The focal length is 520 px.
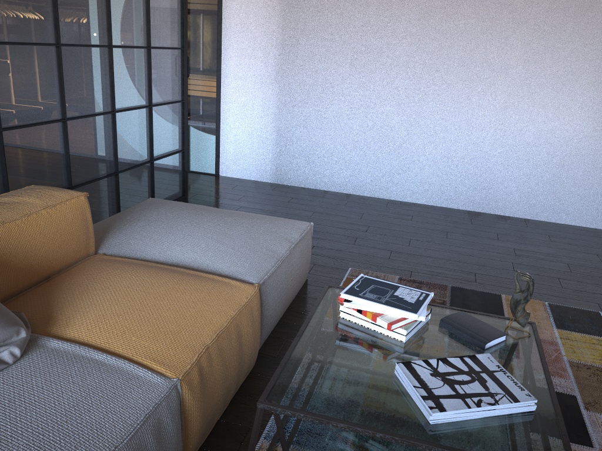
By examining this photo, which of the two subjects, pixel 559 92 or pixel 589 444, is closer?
pixel 589 444

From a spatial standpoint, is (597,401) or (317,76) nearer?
(597,401)

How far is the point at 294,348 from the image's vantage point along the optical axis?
1576 millimetres

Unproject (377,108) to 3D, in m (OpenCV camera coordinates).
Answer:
(0.67, -1.06, 4.56)

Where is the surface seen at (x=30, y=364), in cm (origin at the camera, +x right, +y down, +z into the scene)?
(-72, 36, 139)

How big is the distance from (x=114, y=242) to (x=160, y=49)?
5.72 feet

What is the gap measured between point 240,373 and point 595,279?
8.30 ft

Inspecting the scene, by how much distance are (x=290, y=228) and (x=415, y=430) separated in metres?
1.59

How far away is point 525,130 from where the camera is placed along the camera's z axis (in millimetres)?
4285

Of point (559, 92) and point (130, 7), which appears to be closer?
point (130, 7)

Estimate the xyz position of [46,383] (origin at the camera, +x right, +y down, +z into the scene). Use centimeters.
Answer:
(-65, 39, 133)

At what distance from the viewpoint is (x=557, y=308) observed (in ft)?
9.40

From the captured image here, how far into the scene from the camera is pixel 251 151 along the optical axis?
5.01m

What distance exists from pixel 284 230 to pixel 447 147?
236 cm

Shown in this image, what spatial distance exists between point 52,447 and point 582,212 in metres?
4.36

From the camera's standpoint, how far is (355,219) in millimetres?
4129

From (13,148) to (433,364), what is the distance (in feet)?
7.01

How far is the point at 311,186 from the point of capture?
4.95 m

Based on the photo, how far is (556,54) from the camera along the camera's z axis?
13.3ft

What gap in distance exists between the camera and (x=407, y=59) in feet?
14.3

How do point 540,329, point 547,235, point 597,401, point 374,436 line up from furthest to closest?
point 547,235 > point 540,329 > point 597,401 > point 374,436

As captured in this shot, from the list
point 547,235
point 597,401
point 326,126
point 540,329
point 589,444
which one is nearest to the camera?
point 589,444

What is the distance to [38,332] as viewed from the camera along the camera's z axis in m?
1.59
